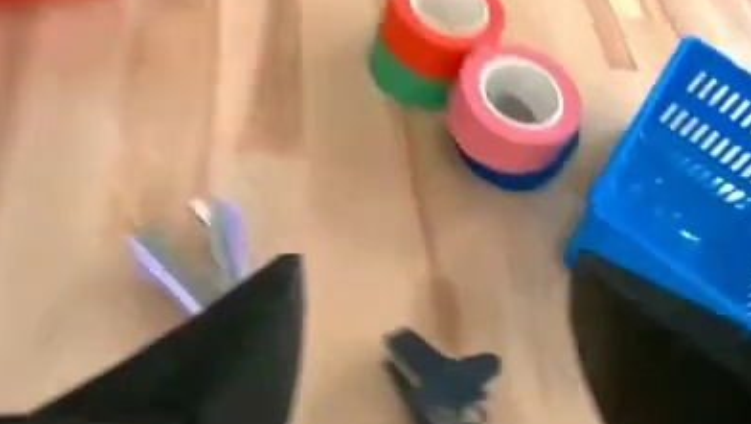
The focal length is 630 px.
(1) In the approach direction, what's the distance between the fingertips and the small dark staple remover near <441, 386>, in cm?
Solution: 11.3 cm
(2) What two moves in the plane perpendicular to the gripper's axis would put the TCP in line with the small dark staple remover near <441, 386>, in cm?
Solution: right 0.8 cm and down 11.1 cm
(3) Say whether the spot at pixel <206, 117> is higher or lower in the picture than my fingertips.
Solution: higher
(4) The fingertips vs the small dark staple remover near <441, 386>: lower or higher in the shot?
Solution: higher
